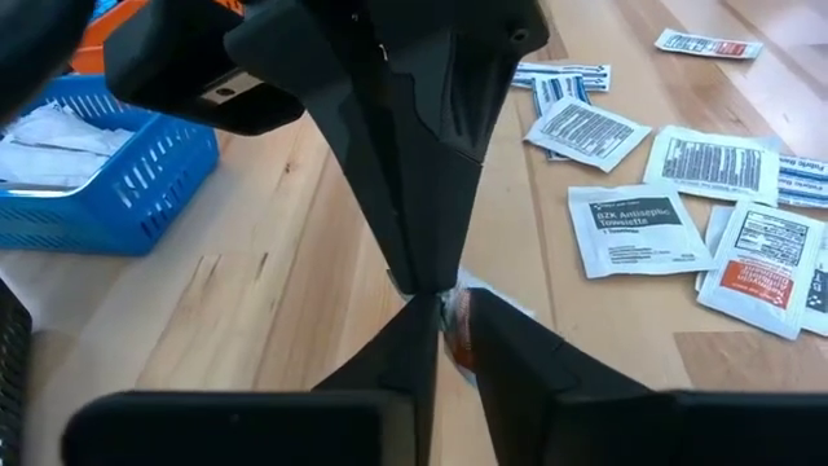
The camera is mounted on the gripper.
Name the object, the orange tray at x=87, y=60 or the small white packet at x=593, y=136, that is closer to the gripper's fingertips. small white packet
From the camera's view, does the gripper sit left or right of the white printed packet at x=637, y=233? left
How does the white printed packet at x=637, y=233 compare with the orange tray at x=87, y=60 in distance from the camera? Answer closer or farther. closer
As the frame is displayed, does the white printed packet at x=637, y=233 sit down or up from the orange tray at x=87, y=60? down
